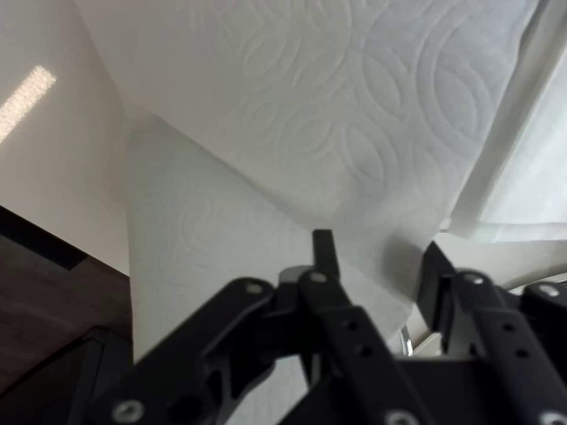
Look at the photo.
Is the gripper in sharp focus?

No, it looks slightly blurry

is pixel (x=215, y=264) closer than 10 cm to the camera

No

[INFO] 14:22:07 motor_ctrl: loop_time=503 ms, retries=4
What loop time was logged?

The logged loop time was 503 ms.

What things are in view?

Embossed white paper, black gripper fingers, a pale surface, a dark floor

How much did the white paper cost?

I can't tell the price of the paper from the photo.

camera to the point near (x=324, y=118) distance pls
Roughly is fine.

16 cm

